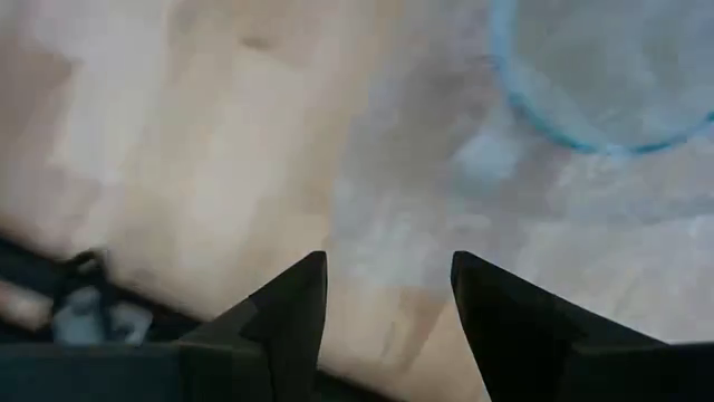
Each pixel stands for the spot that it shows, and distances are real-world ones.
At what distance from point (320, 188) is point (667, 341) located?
25.0cm

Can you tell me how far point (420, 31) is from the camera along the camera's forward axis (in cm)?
20.2

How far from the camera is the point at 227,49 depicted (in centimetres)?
20.4

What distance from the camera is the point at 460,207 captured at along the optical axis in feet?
0.725

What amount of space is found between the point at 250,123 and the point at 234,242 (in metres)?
0.074

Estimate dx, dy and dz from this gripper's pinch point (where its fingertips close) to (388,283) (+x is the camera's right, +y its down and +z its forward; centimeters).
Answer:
(0.8, 3.1, 12.1)

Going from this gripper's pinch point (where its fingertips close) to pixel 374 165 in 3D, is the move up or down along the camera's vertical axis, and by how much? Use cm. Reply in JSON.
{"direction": "up", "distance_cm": 4.2}

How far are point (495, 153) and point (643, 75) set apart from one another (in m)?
0.093

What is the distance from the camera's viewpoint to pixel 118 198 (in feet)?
0.722

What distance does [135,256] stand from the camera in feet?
0.744

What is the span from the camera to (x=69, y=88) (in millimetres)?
208

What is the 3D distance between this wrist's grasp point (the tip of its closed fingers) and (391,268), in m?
0.121

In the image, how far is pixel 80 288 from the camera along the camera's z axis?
219 millimetres

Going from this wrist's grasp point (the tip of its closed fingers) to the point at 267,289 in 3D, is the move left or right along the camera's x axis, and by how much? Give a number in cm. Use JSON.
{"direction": "left", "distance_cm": 3.0}

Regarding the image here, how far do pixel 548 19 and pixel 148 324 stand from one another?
0.965ft

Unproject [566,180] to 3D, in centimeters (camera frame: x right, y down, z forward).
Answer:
(12.5, -1.5, 21.7)

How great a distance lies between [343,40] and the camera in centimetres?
20.3

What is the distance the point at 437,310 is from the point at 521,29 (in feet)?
0.574

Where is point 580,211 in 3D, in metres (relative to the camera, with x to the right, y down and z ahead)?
(0.136, 0.004, 0.221)

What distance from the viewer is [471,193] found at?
21.9cm

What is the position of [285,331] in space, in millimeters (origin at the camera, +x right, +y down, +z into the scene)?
(-13, 23, 65)

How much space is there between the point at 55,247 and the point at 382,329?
214mm
